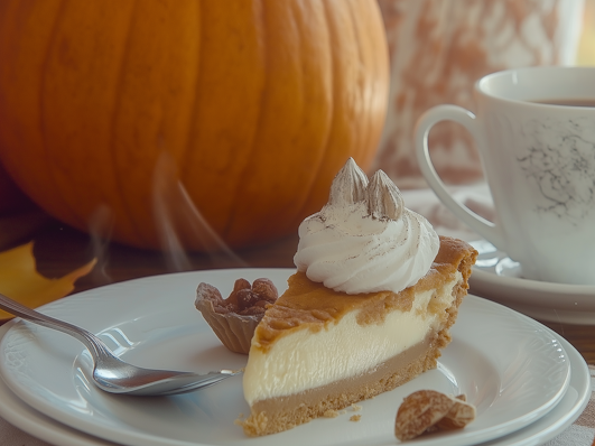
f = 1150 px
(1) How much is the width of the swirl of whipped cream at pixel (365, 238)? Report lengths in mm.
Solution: ~54 millimeters.
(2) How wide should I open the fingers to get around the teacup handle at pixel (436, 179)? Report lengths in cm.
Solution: ~2.8 centimeters.
